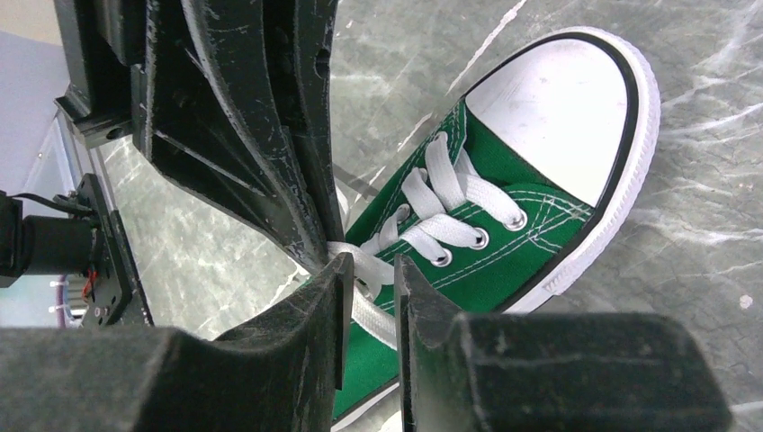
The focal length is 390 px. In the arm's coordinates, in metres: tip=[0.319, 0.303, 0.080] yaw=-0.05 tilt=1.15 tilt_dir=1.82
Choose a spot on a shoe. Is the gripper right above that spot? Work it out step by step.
Shoe: pixel (504, 202)
Where the gripper would land: (384, 264)
Offset right in the image ≈ 0.043 m
Offset up in the image ≈ 0.023 m
Image right, in the arm's axes = (cos(yaw), sin(yaw)) = (cos(-0.05), sin(-0.05)) = (0.999, -0.050)
Image up, in the arm's axes = (-sin(yaw), cos(yaw)) = (0.050, 0.999)
Move = offset right × image right + offset up × image up = 0.043 × (0.999, -0.050) + 0.023 × (0.050, 0.999) = (0.044, 0.021) m
New position = tip + move = (0.319, 0.303) + (0.044, 0.021) = (0.363, 0.324) m
Length of the move = √(0.044² + 0.021²) = 0.049 m
Lined up (within 0.02 m)? 0.049 ≥ 0.02, so no
